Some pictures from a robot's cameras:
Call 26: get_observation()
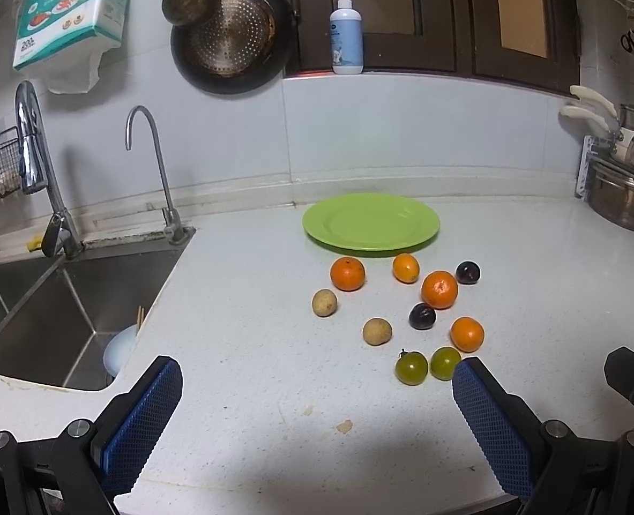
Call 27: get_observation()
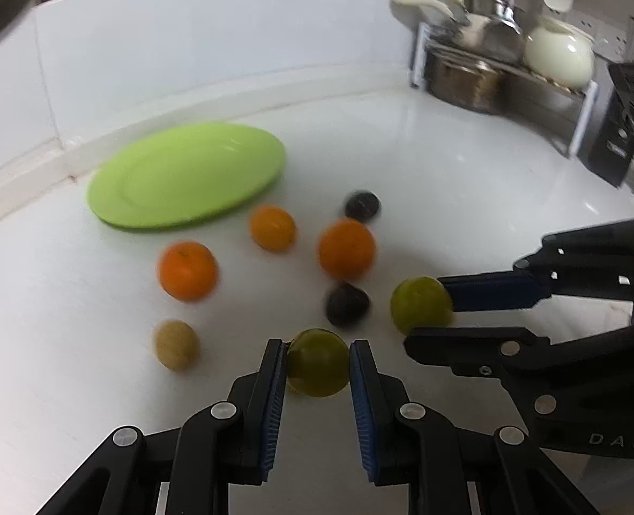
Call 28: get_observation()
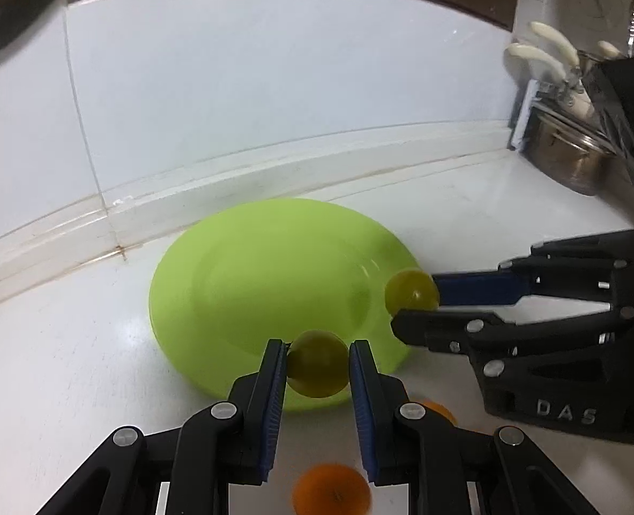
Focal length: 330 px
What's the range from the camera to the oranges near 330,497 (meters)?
0.127 meters
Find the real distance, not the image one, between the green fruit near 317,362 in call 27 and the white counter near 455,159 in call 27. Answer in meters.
0.370 meters
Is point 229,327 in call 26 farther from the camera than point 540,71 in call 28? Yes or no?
No
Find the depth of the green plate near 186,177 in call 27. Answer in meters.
0.321 meters
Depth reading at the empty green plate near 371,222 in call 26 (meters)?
0.533 meters
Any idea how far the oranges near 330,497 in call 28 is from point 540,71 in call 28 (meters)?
0.808 meters
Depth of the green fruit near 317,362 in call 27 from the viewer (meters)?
0.120 meters
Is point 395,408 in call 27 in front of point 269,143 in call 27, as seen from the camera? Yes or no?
Yes
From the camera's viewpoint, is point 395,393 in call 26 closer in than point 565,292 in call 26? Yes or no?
Yes
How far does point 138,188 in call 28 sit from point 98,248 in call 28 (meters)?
0.073 meters
